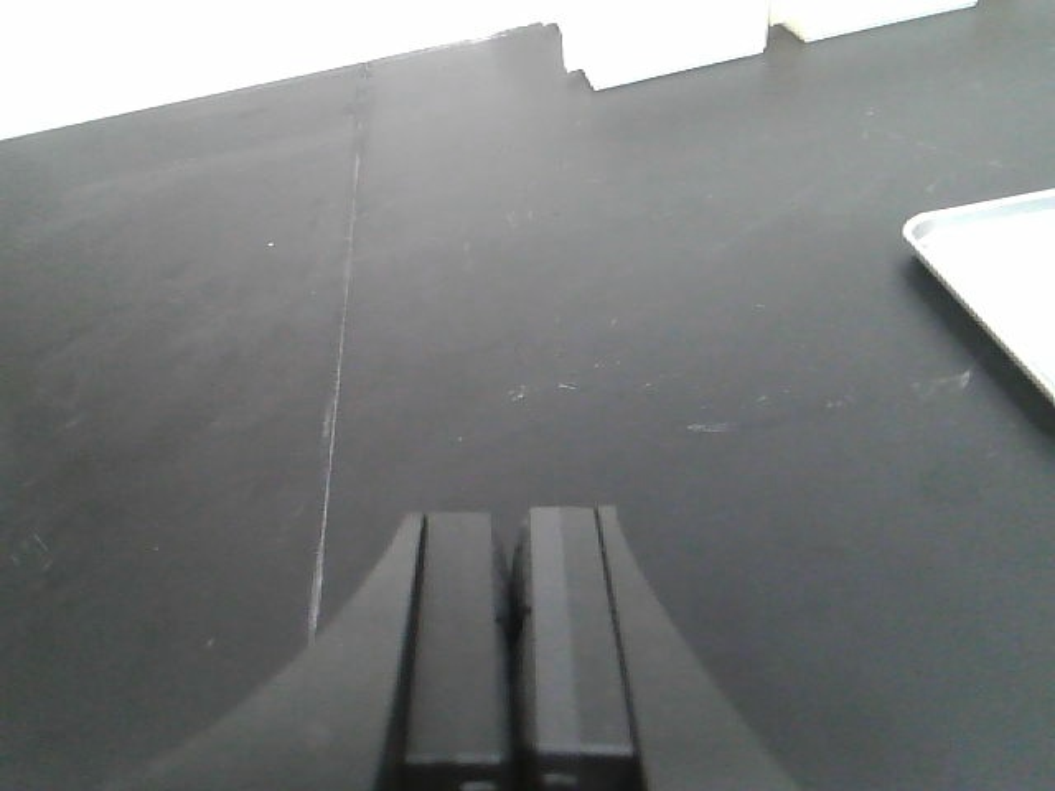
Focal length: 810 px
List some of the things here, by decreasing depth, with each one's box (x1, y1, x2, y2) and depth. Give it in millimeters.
- white box: [557, 0, 770, 89], 583 mm
- white tray: [903, 190, 1055, 402], 353 mm

